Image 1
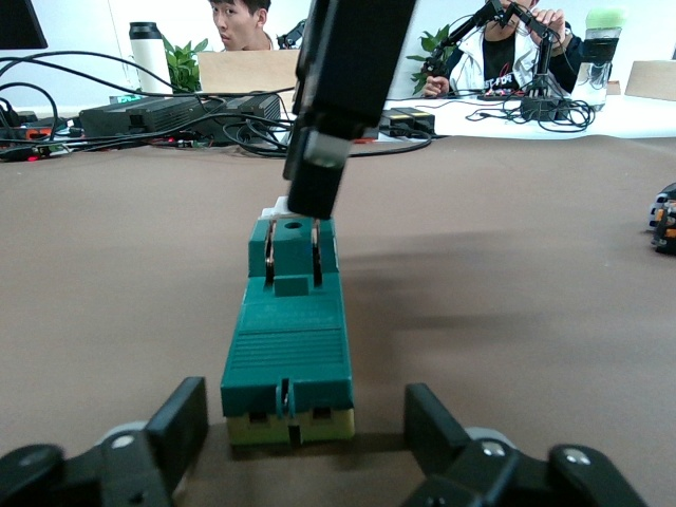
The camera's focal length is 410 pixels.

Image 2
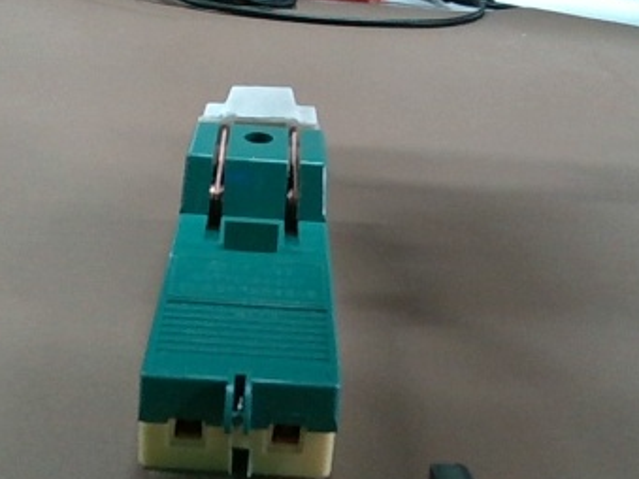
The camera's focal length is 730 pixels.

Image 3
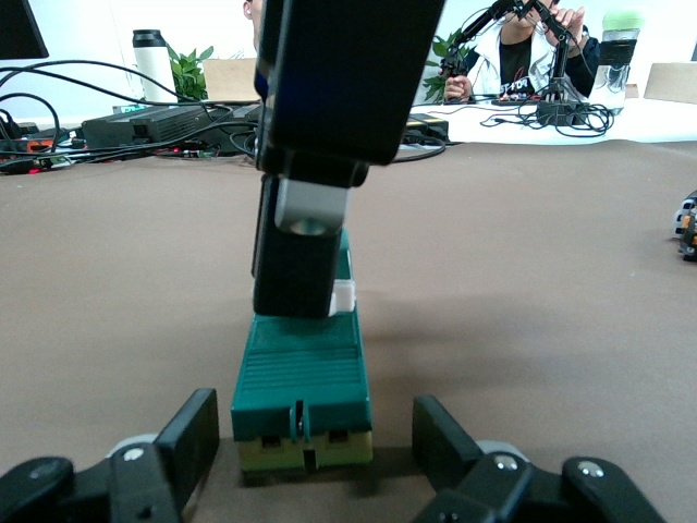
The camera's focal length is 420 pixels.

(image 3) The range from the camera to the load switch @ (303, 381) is 0.136 m.
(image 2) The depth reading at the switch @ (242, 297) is 0.178 m.
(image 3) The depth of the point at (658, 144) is 0.589 m.
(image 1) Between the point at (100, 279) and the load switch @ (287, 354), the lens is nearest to the load switch @ (287, 354).
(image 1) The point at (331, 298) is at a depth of 0.173 m.
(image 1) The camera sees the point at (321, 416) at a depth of 0.140 m.
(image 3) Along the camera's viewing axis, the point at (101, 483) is 0.106 m out.
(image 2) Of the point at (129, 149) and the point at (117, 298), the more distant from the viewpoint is the point at (129, 149).
